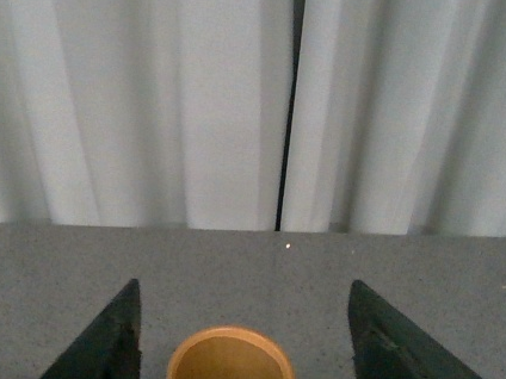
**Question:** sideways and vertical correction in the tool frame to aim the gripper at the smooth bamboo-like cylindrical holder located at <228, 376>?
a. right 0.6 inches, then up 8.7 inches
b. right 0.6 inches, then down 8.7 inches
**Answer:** b. right 0.6 inches, then down 8.7 inches

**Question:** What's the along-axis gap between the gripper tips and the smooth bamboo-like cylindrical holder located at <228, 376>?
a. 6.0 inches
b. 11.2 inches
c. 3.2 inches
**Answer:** a. 6.0 inches

